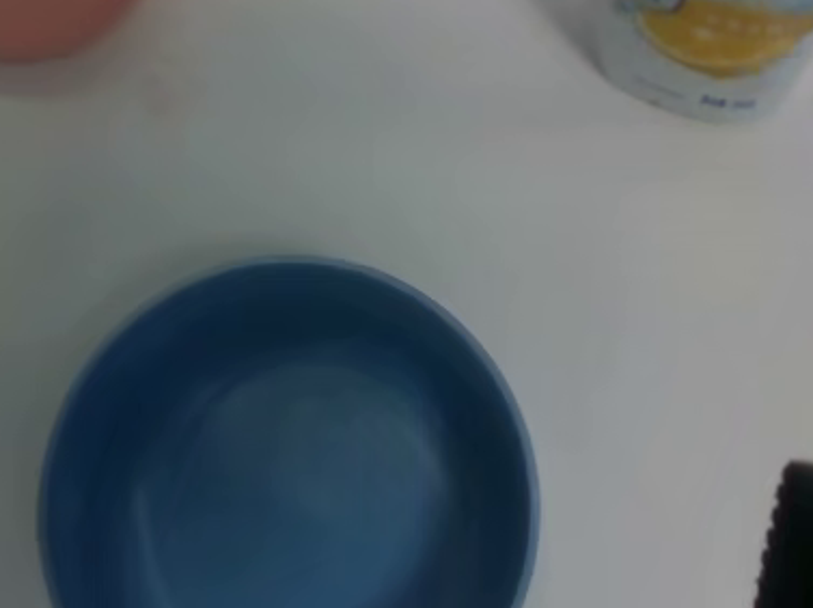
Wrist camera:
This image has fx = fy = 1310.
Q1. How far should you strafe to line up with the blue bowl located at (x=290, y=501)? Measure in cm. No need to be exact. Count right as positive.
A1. +2

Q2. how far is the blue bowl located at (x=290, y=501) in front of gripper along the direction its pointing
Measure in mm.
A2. 187

